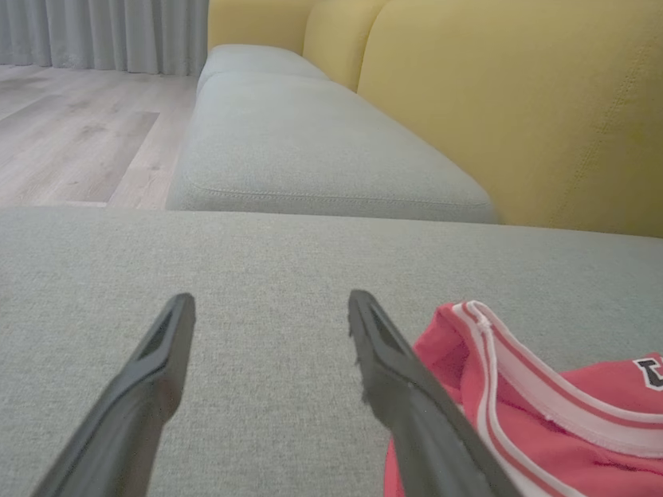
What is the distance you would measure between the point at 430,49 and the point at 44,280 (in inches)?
42.27

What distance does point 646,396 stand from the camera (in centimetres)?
22.1

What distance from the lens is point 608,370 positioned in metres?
0.238

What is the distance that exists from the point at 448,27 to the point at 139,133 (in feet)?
4.762

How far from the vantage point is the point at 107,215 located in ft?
1.284

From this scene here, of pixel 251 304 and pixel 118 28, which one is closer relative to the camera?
pixel 251 304

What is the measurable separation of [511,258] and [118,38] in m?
3.762

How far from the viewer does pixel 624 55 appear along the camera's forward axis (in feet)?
1.974

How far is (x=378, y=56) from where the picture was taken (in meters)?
1.409

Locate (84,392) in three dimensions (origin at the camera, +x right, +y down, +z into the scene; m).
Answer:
(-0.138, 0.081, 0.196)

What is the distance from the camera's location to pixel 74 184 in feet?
4.044

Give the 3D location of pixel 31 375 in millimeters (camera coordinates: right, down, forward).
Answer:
(-175, 74, 198)

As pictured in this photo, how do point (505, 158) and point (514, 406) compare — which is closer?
point (514, 406)

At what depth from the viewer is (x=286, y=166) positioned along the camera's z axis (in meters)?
0.639

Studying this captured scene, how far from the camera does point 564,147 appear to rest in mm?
671

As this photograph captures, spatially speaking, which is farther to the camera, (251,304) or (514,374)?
(251,304)

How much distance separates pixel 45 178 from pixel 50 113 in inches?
37.47

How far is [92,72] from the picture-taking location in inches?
117.61

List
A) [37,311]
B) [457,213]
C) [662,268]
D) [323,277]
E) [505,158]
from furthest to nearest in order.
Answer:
1. [505,158]
2. [457,213]
3. [662,268]
4. [323,277]
5. [37,311]

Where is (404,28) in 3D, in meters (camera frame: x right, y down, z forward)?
(0.211, -0.653, 1.226)

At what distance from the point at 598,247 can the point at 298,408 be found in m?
0.440

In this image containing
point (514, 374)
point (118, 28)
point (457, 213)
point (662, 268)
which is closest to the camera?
point (514, 374)

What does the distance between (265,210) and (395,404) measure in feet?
1.744
